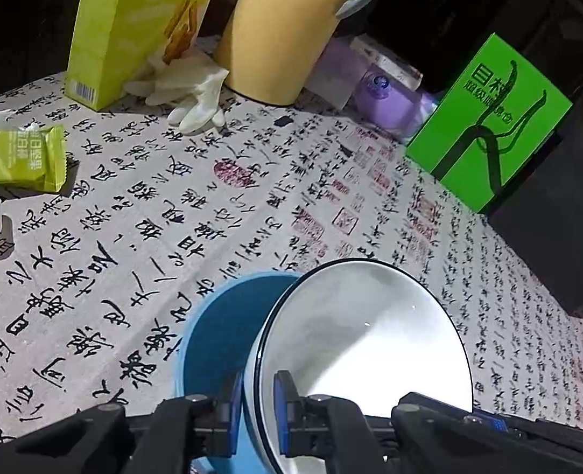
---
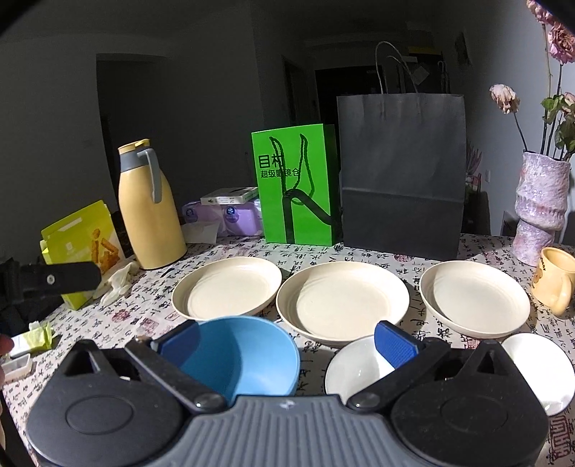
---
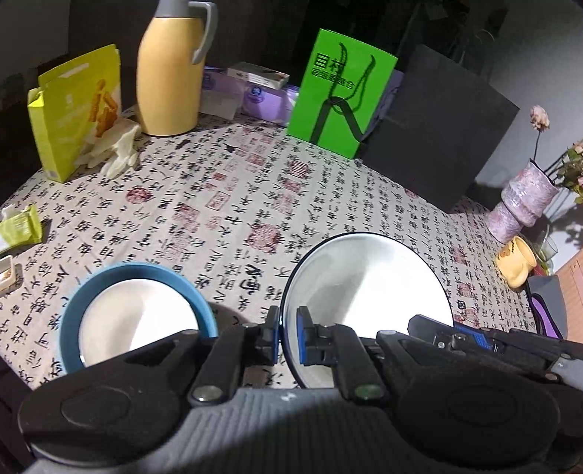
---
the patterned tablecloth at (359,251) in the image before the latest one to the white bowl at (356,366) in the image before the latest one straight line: 35.5cm.
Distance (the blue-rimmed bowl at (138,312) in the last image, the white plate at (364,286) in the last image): 22.4cm.
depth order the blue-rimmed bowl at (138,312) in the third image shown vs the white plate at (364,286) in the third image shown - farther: The blue-rimmed bowl.
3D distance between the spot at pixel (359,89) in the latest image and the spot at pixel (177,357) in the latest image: 61.8cm.
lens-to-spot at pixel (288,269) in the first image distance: 35.9cm.
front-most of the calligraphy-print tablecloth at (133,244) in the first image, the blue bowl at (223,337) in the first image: The blue bowl.
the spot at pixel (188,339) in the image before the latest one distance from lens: 11.8cm.
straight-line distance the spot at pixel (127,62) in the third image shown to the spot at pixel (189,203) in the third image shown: 306.1cm.
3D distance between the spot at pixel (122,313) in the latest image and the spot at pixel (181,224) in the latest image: 17.4cm.
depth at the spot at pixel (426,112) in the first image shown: 67.2cm.
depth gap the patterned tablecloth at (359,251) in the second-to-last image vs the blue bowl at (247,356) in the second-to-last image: 26.7cm.
